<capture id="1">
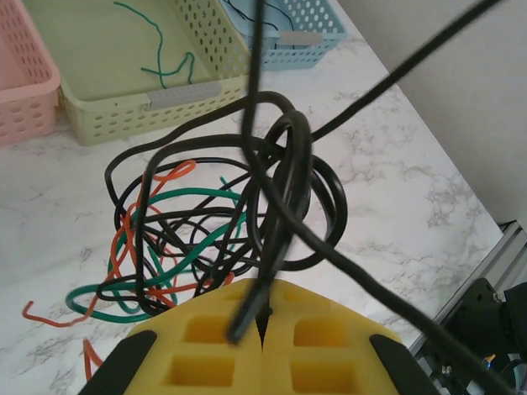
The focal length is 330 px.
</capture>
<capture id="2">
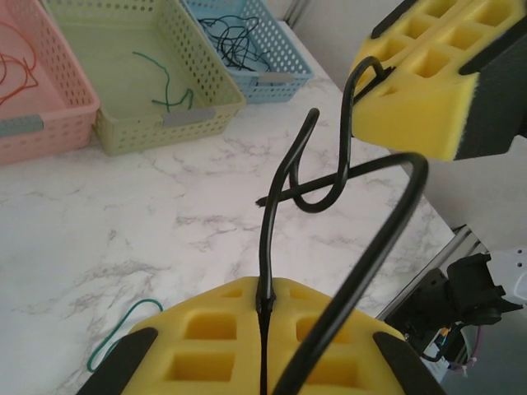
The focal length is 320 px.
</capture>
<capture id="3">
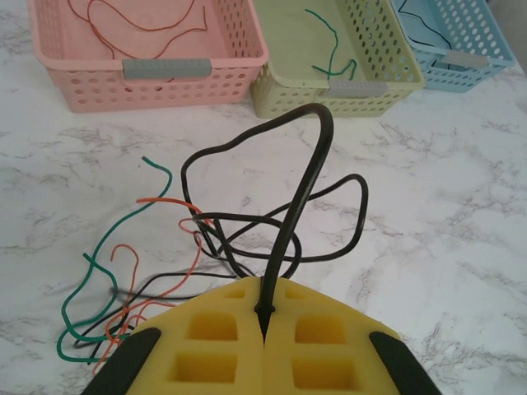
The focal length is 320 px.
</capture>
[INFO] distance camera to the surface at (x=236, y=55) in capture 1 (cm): 40
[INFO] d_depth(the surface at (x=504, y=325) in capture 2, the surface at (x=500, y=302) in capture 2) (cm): 23
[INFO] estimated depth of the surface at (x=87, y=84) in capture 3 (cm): 29
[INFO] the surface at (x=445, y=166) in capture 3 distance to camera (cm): 47
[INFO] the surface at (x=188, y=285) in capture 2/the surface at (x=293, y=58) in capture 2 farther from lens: surface at (x=293, y=58) in capture 2
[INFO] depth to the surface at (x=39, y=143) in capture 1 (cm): 32
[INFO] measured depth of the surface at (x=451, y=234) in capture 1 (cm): 55
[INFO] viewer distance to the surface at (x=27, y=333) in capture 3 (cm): 26
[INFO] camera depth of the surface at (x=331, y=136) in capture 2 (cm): 69
